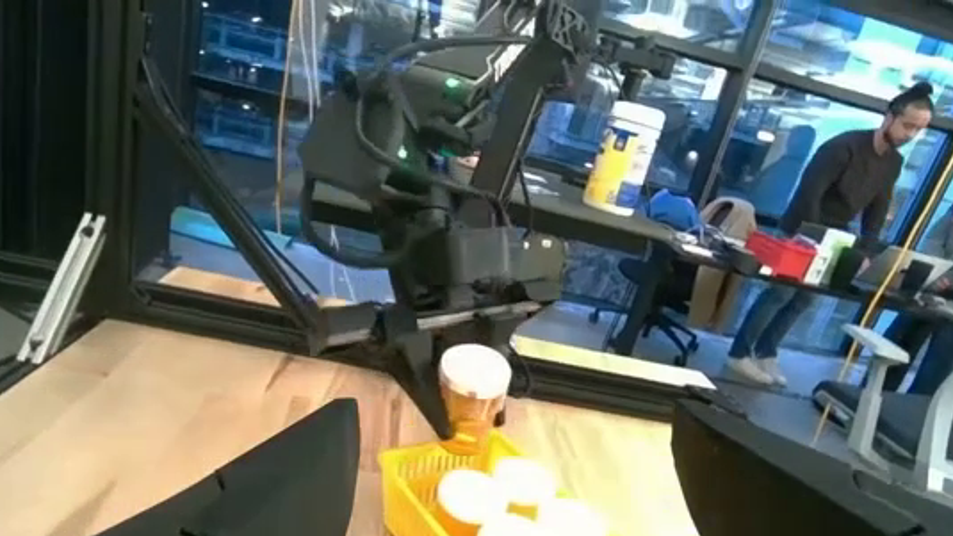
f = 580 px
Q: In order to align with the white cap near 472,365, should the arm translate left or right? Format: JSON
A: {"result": "left"}
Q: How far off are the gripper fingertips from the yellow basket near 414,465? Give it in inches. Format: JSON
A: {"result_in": 12.4}
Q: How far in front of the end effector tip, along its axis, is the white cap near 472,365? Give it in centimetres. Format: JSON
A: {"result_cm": 25.1}
